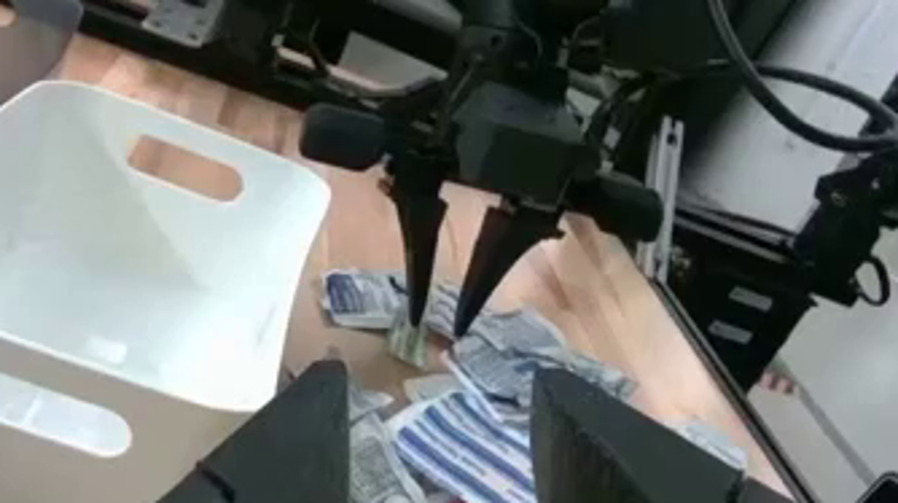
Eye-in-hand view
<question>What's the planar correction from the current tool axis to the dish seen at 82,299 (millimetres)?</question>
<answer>Left: 143 millimetres and down: 102 millimetres</answer>
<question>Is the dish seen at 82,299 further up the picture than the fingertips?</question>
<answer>Yes</answer>
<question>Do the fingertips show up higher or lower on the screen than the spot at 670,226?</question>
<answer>Lower</answer>
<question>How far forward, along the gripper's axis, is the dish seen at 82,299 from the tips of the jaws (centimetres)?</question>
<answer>27.0 centimetres</answer>
